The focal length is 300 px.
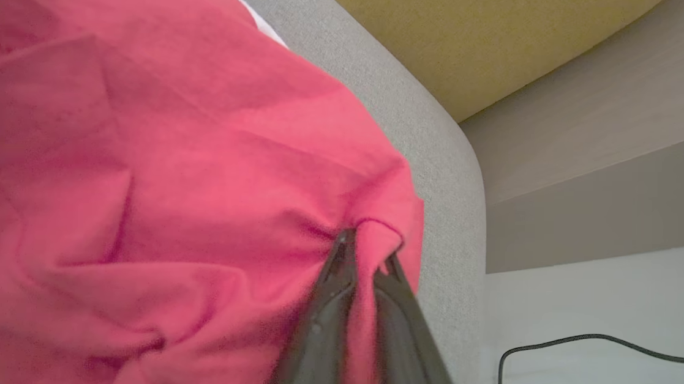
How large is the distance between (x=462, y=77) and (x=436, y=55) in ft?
0.169

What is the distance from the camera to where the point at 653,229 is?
1.210ft

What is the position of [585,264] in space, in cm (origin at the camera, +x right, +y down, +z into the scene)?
(42.7, 12.6, 49.2)

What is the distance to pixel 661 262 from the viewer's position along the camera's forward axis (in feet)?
1.354

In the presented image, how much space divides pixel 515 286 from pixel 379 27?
1.751ft

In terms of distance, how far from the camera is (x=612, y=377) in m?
0.402

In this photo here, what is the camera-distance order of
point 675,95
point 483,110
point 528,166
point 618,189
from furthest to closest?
1. point 483,110
2. point 528,166
3. point 618,189
4. point 675,95

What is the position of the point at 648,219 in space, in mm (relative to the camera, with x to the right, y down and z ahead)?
(392, 34, 353)

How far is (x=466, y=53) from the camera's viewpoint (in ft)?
1.286

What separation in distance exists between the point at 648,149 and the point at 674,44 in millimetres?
135

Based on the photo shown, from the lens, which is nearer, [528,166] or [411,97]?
[411,97]

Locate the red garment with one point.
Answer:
(179, 181)

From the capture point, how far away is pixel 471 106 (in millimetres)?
462

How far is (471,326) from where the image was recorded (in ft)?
0.856

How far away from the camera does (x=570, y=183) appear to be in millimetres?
340

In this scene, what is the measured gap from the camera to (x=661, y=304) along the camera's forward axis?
394mm

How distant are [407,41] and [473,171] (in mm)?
190

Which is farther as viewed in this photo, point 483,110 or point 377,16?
point 483,110
